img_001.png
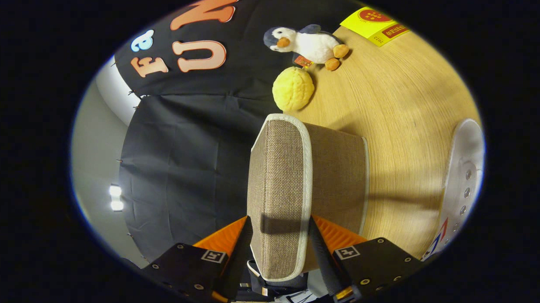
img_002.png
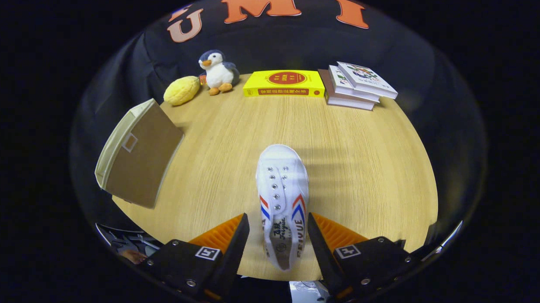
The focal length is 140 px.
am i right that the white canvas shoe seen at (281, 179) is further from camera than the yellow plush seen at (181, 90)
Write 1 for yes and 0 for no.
0
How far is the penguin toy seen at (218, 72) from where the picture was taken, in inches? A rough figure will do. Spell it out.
seventeen inches
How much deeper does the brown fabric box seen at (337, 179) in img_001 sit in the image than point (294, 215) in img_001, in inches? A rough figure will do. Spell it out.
two inches
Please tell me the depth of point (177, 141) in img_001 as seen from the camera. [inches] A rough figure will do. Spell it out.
thirty-four inches
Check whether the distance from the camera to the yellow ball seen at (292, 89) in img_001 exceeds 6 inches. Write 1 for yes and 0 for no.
1
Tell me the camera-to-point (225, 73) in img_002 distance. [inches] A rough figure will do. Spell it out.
eighteen inches
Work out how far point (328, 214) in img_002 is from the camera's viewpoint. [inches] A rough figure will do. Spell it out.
eight inches
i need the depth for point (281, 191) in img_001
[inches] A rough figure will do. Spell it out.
five inches
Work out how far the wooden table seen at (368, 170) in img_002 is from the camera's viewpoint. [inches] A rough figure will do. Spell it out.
ten inches
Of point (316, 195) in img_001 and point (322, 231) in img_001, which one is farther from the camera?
point (316, 195) in img_001
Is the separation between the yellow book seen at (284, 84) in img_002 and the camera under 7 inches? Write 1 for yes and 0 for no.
0
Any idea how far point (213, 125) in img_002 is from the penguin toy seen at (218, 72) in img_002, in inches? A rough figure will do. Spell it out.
ten inches
